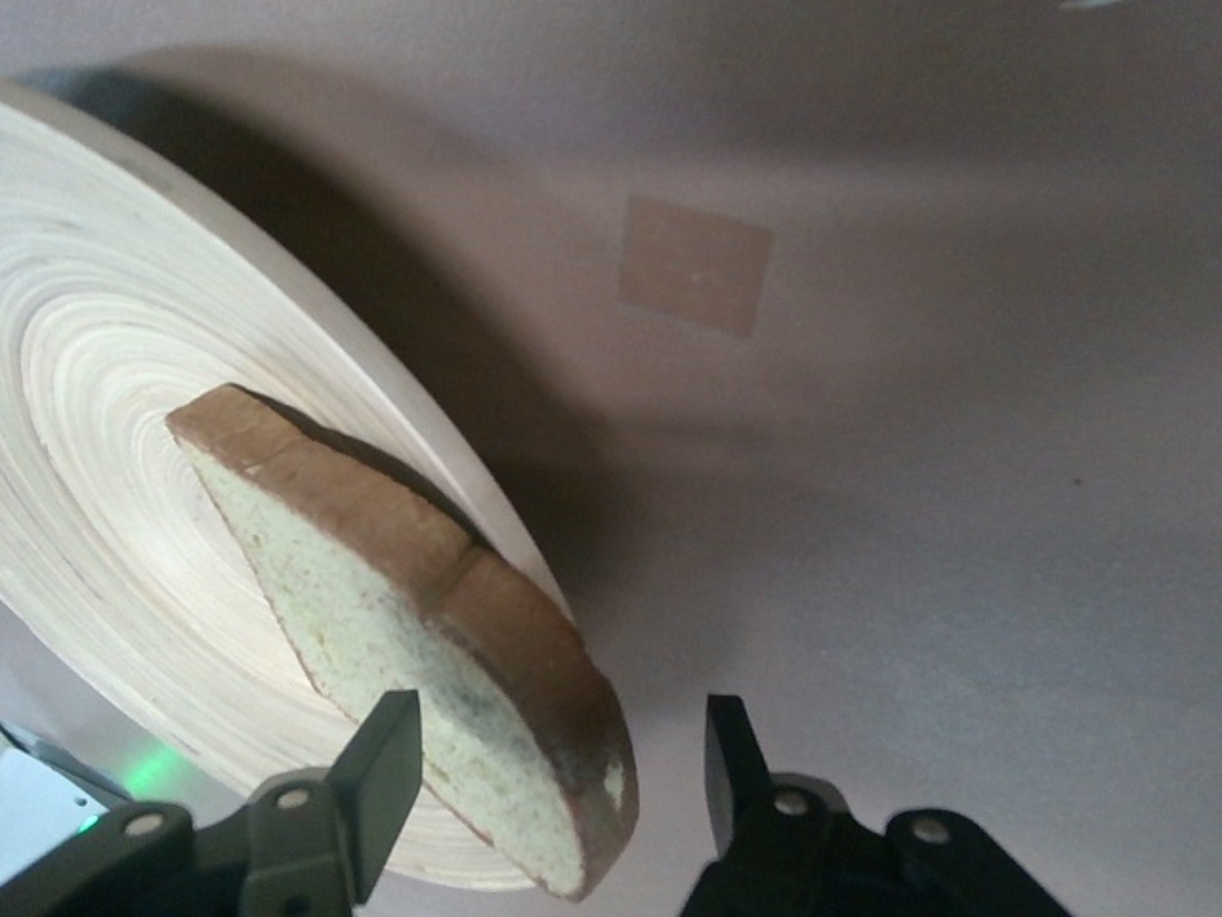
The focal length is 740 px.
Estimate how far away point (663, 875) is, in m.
0.302
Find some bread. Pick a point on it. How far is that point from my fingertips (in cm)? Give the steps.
Where the fingertips would meet: at (567, 730), depth ≈ 16.4 cm
Bread: at (388, 597), depth ≈ 15.4 cm
Ahead = object depth − fingertip depth = 15.4 − 16.4 = -1.0 cm
Right of the fingertips ≈ -3.7 cm
Down from the fingertips ≈ -3.1 cm
Distance = √(ahead² + right² + down²) = √((-1.0)² + (-3.7)² + (-3.1)²) = 4.9 cm
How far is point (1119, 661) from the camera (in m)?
0.157
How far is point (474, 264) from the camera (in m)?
0.169
